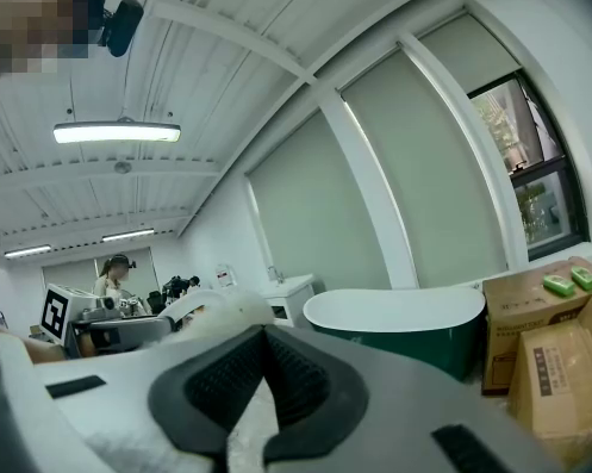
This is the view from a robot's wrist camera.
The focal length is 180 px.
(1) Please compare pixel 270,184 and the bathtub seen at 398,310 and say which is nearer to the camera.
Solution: The bathtub seen at 398,310 is nearer the lens.
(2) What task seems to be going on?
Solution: Unclear, perhaps collecting gripper demonstrations
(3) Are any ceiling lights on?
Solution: Yes, the ceiling lights are on.
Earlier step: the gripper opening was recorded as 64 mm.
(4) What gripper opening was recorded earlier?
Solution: The recorded gripper opening was 64 mm.
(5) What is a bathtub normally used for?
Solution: Bathing
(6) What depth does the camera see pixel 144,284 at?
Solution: Looks like 346 centimetres.
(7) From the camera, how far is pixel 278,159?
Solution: Estimated at 223 centimetres.
